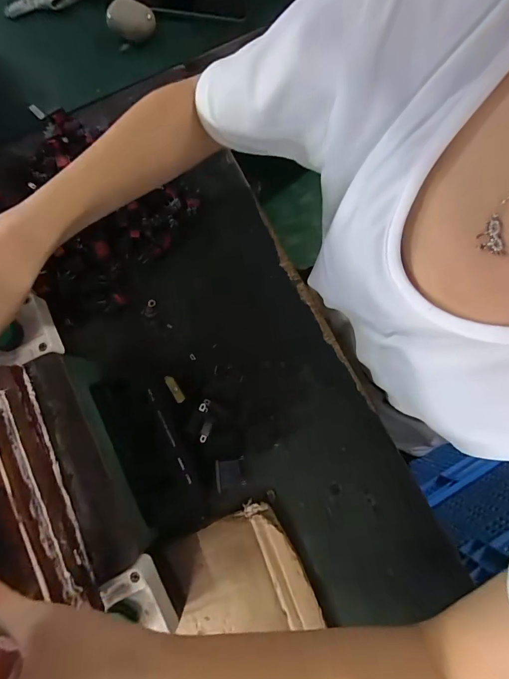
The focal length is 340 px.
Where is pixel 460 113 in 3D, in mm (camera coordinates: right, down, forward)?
(107, -117, 177)

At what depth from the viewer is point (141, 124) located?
278 millimetres

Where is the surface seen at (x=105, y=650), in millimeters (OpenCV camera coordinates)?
(-84, 176, 193)

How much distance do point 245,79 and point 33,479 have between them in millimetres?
353

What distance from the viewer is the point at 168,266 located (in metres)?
0.364

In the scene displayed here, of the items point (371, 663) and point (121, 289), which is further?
point (121, 289)

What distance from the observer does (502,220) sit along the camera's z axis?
170 millimetres

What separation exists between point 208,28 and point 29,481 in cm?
53.7

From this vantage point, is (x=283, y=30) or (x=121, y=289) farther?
(x=121, y=289)

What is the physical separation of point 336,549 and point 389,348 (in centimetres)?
20.4

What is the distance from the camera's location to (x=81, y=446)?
29.7 centimetres

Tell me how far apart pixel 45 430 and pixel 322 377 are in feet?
0.883

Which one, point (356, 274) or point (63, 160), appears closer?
point (356, 274)

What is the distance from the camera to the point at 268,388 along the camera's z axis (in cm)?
35.8

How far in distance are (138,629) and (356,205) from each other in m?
0.310

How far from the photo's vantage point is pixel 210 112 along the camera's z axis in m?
0.292

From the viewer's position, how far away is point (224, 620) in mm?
318

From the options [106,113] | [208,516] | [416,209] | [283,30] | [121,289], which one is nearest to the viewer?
[416,209]

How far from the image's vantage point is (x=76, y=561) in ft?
0.863

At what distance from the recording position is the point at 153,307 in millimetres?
378

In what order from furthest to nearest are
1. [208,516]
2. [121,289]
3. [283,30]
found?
[121,289], [208,516], [283,30]

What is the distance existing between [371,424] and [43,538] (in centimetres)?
30.1

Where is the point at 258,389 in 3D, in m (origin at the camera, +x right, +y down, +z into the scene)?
(0.005, 0.052, 0.355)
